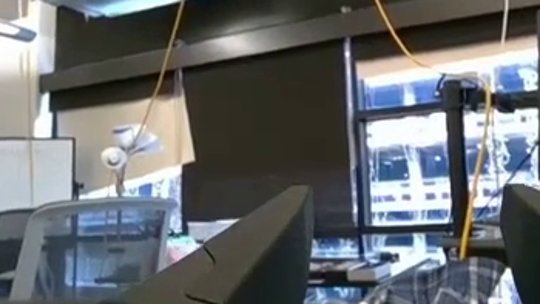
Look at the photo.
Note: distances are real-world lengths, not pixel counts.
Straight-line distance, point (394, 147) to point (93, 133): 230 centimeters.
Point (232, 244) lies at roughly 8 centimeters from the camera.
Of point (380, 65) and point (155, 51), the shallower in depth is point (380, 65).
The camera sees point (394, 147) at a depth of 311 centimeters.
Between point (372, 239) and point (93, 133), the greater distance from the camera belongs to point (93, 133).
